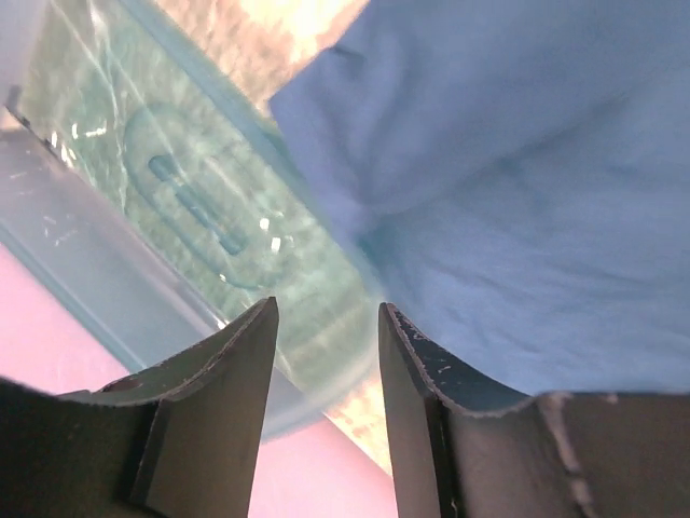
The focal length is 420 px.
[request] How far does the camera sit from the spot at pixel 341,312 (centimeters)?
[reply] It's 35.9 cm away.
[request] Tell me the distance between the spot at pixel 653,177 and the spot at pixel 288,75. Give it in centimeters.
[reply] My estimate is 23.8 cm.
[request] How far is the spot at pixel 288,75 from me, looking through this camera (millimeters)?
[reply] That's 291 mm.
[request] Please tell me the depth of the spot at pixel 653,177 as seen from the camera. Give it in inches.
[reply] Maybe 9.5 in.
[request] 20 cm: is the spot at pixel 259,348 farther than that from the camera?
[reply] no
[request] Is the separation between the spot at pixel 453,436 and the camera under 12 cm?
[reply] yes
